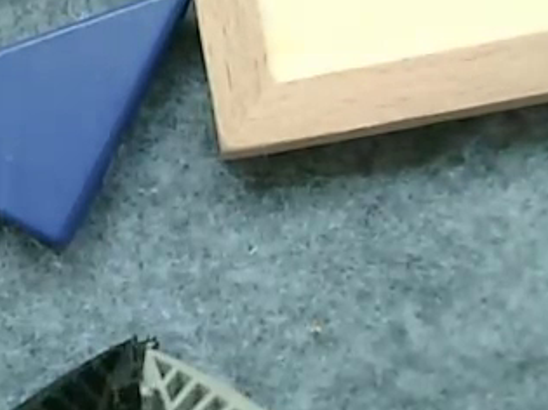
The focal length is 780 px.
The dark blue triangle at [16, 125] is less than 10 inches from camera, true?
yes
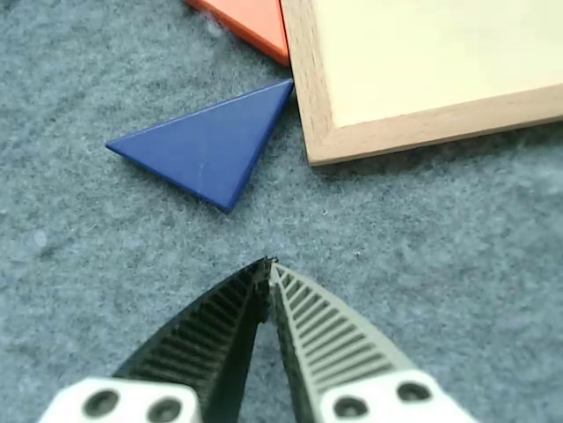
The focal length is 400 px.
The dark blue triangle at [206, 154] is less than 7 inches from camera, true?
yes
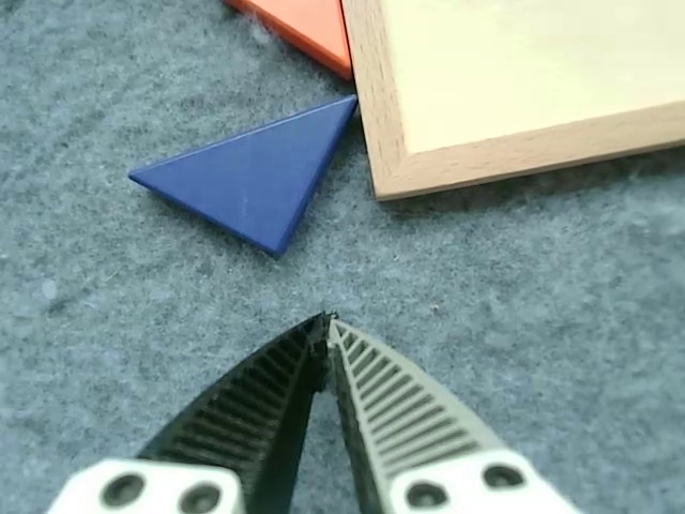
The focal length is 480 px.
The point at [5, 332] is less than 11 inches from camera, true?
yes
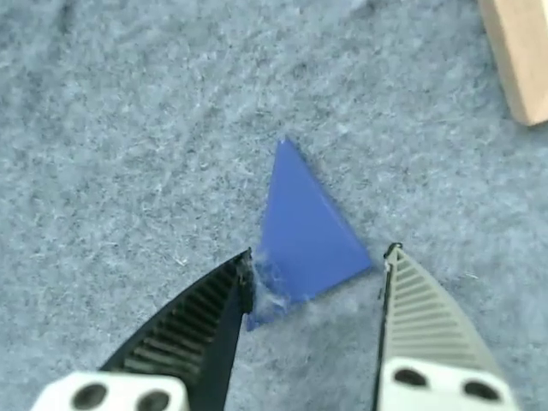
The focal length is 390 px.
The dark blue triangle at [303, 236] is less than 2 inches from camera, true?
no
